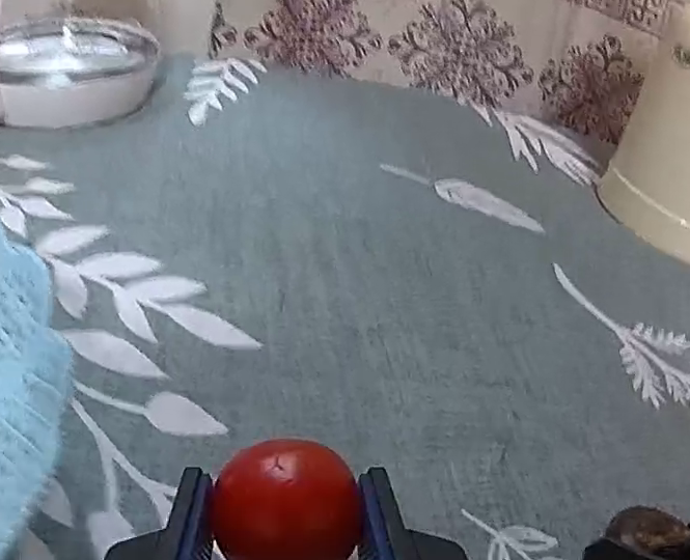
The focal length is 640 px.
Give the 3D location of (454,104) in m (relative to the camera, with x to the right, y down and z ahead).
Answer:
(0.102, -0.160, 0.563)

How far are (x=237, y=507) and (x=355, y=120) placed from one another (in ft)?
1.323

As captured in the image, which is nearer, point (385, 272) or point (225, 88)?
point (385, 272)

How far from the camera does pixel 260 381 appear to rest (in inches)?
9.39

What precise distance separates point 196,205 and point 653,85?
0.351 m

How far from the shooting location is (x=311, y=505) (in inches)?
4.16

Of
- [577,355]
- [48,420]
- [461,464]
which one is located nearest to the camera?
[48,420]

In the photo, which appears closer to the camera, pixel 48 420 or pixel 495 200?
pixel 48 420

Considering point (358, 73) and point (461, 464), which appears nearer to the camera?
point (461, 464)

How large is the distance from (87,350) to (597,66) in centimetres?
62.7

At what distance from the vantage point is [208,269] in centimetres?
28.6

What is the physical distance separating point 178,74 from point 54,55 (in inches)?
5.06

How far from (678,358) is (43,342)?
311mm

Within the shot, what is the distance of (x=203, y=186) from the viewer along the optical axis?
0.346m

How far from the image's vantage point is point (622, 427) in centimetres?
26.3

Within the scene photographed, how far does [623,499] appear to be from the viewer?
0.748 feet

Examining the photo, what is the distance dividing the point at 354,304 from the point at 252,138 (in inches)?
6.85

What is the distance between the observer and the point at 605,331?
321 millimetres

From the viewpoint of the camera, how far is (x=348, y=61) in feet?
2.023

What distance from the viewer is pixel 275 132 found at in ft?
1.404

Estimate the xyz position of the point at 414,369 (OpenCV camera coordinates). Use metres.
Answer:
(0.029, 0.037, 0.265)

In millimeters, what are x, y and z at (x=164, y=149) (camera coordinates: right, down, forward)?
(-109, -81, 377)

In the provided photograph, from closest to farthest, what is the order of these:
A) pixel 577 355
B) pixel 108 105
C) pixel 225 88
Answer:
pixel 577 355 → pixel 108 105 → pixel 225 88
